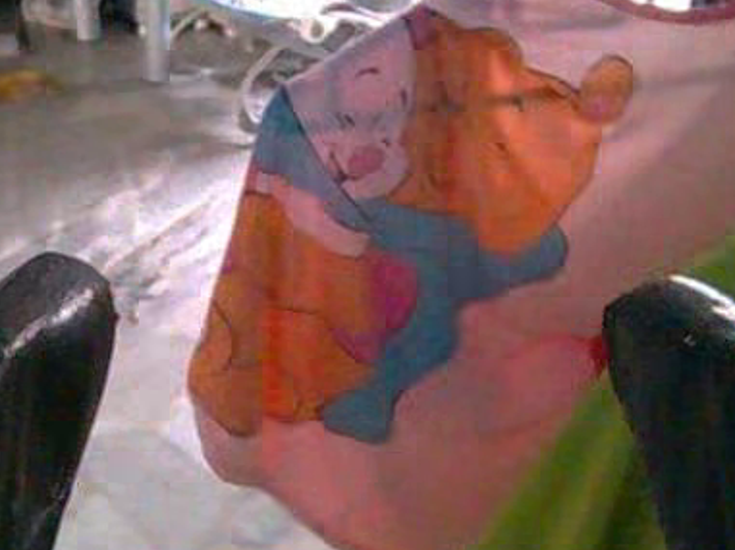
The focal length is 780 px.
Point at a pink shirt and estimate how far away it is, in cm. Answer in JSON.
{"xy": [487, 246], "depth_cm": 51.4}
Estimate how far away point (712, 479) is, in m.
0.080
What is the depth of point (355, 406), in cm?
56.7
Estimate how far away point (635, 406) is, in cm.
9.5
